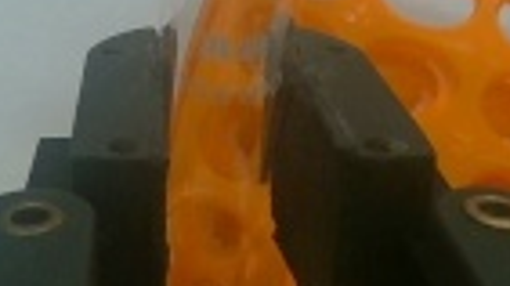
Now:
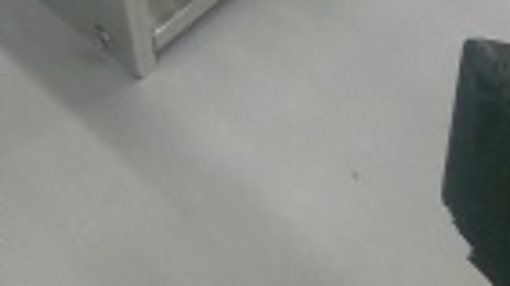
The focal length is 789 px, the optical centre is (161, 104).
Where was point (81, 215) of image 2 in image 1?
out of view
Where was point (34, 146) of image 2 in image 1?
out of view
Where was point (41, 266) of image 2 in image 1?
out of view
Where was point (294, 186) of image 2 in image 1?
out of view
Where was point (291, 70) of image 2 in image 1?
out of view
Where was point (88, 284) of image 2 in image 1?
out of view
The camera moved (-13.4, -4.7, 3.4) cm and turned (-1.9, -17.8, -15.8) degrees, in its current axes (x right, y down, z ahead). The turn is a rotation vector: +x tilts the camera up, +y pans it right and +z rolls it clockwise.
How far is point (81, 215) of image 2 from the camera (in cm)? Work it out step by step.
In image 1: out of view, so can't triangulate
Depth ≈ 19.4 cm
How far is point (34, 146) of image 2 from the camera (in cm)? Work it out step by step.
In image 1: out of view, so can't triangulate
Depth ≈ 20.7 cm
